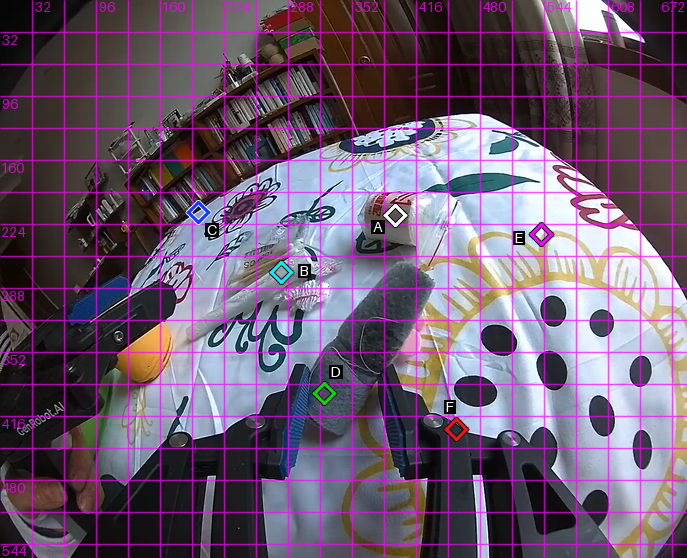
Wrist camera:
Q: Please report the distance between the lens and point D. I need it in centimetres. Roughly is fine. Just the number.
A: 11
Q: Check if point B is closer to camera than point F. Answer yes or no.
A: no
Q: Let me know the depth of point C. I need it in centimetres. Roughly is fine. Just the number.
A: 50
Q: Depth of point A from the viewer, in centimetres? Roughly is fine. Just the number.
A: 16
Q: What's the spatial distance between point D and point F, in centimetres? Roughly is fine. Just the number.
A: 6
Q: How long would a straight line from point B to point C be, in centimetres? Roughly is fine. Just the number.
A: 46
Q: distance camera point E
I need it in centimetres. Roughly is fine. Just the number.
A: 14
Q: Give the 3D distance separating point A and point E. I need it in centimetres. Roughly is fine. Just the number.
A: 11
